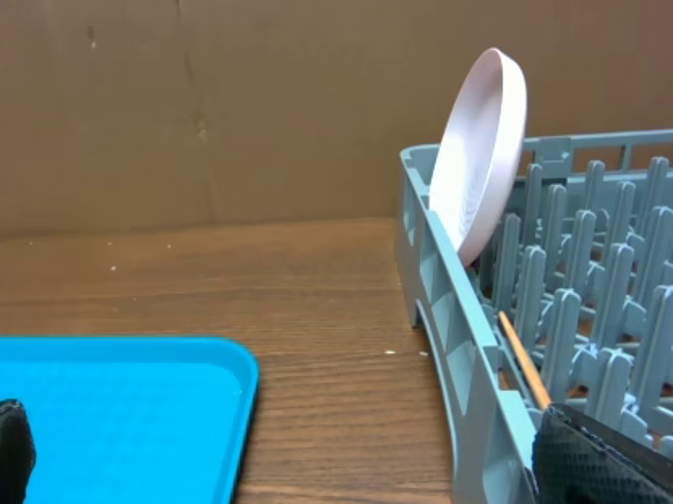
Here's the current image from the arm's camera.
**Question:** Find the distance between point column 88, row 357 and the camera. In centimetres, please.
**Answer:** 40.9 centimetres.

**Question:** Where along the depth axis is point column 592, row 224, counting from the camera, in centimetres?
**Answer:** 40.9 centimetres.

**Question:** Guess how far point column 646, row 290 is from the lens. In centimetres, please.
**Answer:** 41.4 centimetres.

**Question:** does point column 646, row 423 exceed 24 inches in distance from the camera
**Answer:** No.

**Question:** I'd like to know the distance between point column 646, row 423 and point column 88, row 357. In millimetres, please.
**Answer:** 389 millimetres.

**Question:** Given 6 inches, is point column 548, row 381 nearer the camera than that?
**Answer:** No.

